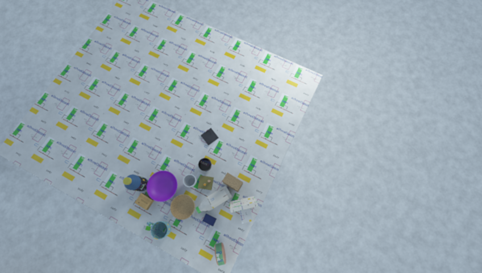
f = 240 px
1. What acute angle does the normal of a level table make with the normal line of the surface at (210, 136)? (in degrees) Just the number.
6
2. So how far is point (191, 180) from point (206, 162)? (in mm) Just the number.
106
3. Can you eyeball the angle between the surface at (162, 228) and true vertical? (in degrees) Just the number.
89
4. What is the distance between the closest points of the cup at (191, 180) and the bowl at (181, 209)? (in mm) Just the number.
36
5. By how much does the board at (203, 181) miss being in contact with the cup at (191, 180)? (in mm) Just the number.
12
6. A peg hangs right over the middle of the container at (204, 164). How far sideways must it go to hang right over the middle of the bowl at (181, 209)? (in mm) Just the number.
211
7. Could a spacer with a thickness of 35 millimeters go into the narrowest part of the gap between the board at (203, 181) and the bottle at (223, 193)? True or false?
False.
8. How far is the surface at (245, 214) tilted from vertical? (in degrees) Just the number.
90
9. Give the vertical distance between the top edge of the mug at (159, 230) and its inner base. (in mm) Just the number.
71
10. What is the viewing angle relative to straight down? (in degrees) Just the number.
16
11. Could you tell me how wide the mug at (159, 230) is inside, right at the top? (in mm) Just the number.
67
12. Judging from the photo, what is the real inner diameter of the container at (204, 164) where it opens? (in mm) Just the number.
57
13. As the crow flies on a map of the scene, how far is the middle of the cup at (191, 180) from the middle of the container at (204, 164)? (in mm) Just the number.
98
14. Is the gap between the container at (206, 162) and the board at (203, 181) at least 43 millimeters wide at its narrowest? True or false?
False.
